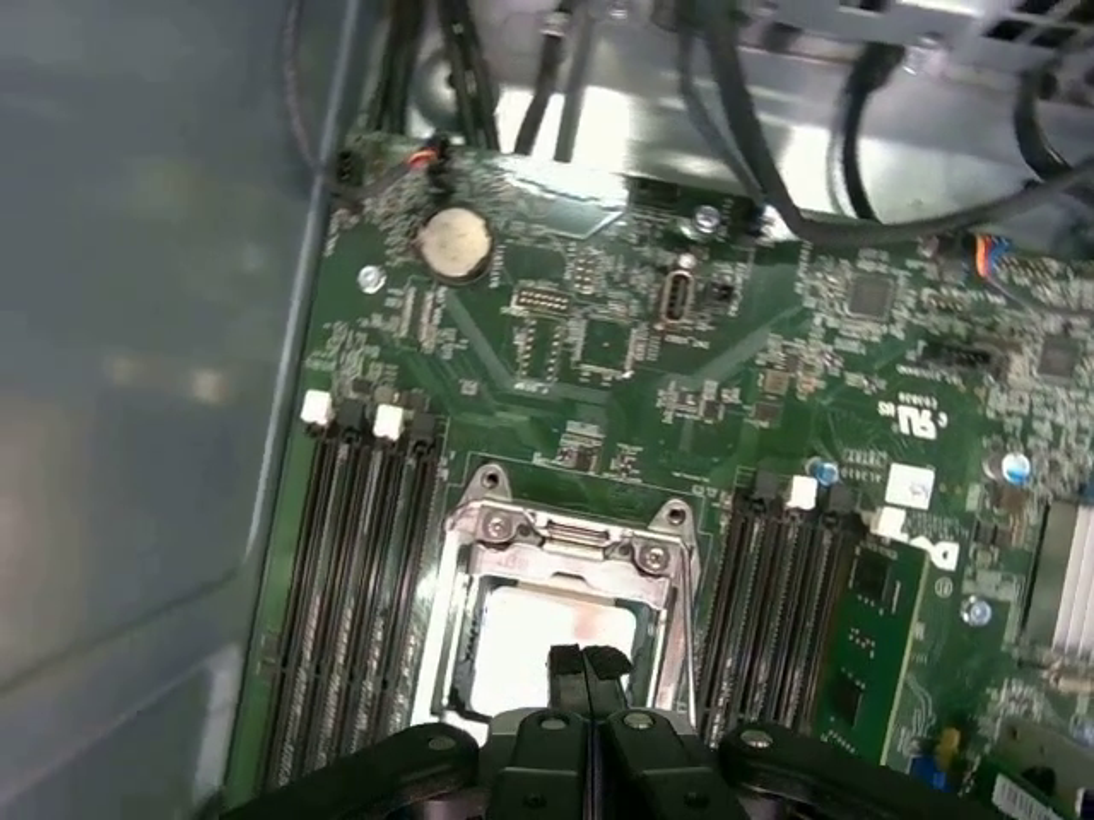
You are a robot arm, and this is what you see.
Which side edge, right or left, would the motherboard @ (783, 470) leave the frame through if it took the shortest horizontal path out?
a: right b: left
a
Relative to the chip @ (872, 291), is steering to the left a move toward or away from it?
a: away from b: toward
a
